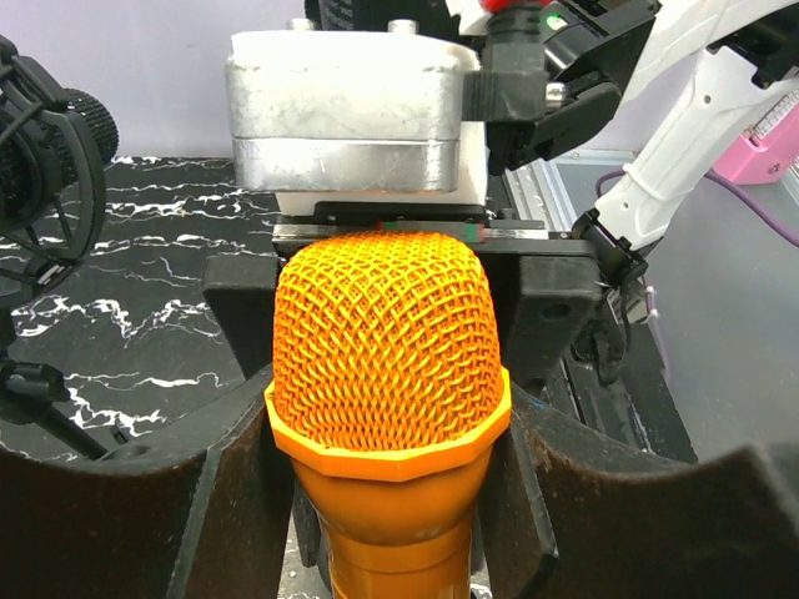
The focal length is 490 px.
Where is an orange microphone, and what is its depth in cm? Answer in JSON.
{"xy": [390, 392], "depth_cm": 8.2}
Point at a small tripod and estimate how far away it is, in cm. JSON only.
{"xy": [31, 387], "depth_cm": 19.4}
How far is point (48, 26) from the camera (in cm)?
56.8
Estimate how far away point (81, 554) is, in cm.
3.0
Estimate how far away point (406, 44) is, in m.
0.08
